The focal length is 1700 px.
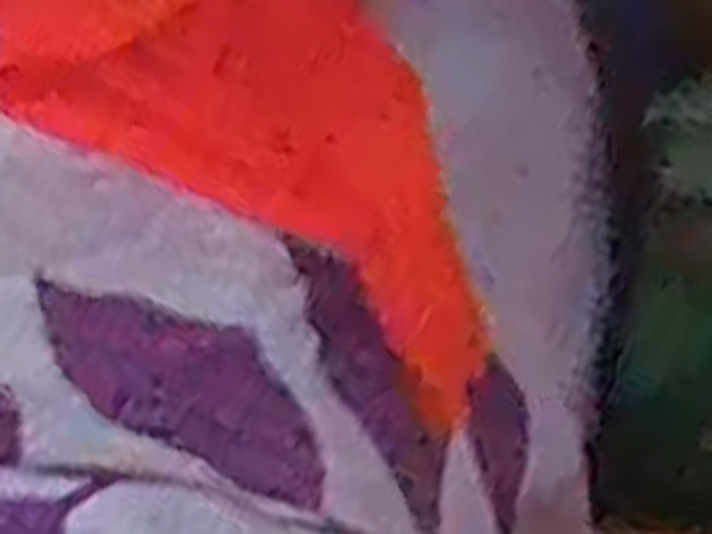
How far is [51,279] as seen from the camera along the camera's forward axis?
66.6 centimetres

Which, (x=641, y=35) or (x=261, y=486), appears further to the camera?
(x=641, y=35)

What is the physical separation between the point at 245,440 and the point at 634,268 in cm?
45.5

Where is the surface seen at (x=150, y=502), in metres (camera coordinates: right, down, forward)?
(-0.071, 0.082, 0.589)

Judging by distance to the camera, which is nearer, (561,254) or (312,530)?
(312,530)

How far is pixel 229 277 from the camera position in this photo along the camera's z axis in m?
0.651

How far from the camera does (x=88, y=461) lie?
1.944ft

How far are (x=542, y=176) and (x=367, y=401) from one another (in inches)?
14.15

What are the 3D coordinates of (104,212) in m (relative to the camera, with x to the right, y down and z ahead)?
(-0.101, -0.022, 0.677)

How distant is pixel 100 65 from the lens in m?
0.715

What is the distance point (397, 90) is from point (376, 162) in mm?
34

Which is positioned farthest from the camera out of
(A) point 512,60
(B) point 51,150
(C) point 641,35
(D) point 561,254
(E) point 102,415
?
(C) point 641,35

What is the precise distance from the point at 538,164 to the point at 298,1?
1.050 ft

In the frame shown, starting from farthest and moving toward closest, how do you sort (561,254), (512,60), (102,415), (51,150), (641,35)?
(641,35) → (561,254) → (512,60) → (51,150) → (102,415)

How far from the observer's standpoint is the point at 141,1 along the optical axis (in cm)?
70.2

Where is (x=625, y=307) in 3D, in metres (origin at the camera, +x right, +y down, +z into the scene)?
(0.162, 0.024, 1.053)

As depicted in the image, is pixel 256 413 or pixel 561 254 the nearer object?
pixel 256 413

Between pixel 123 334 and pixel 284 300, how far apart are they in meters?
0.063

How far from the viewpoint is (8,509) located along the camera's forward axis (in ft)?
1.896

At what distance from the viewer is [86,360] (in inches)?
25.00

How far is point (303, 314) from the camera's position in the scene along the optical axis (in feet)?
2.143

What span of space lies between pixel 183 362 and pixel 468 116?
39.0 centimetres

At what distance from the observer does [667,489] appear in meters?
1.062
